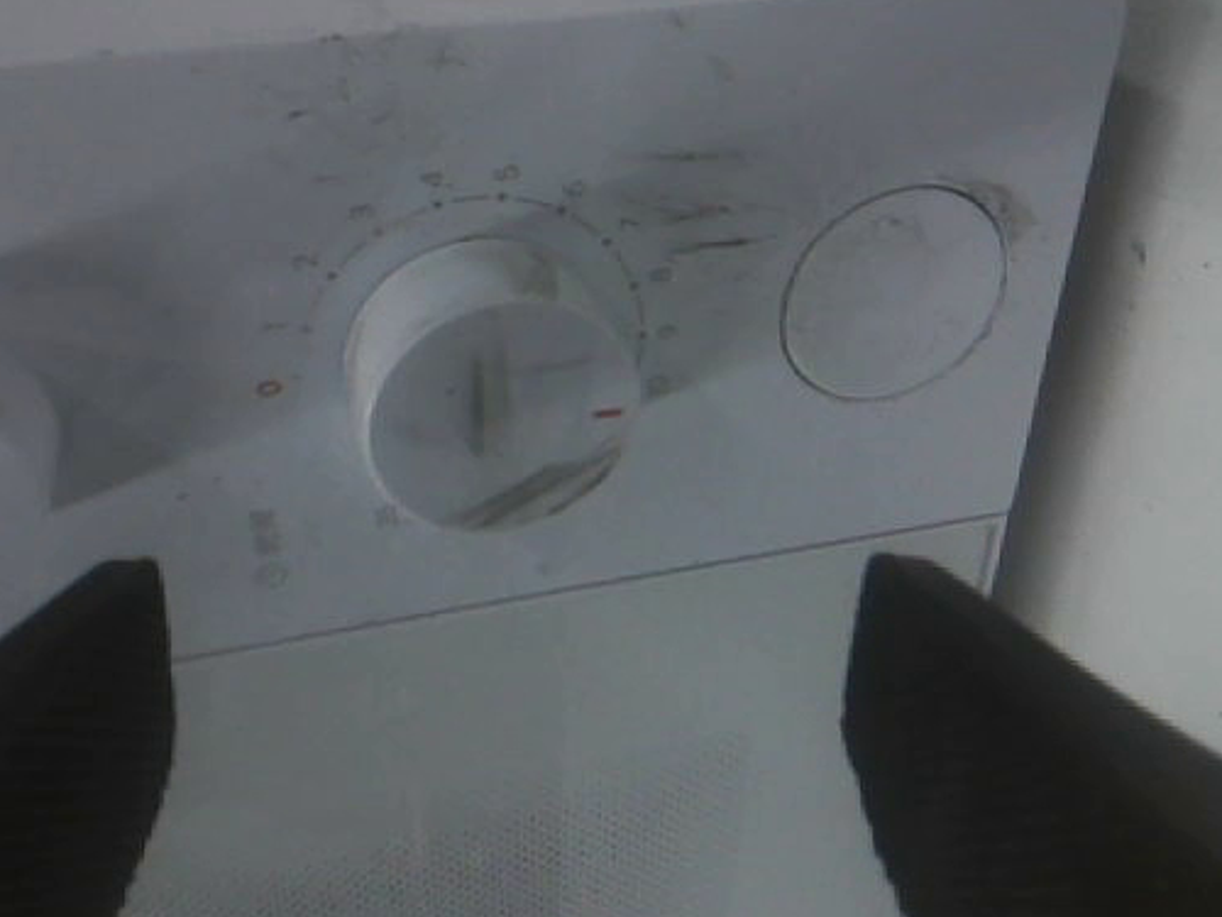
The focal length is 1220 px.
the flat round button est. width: 4 centimeters.
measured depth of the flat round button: 18 centimeters.
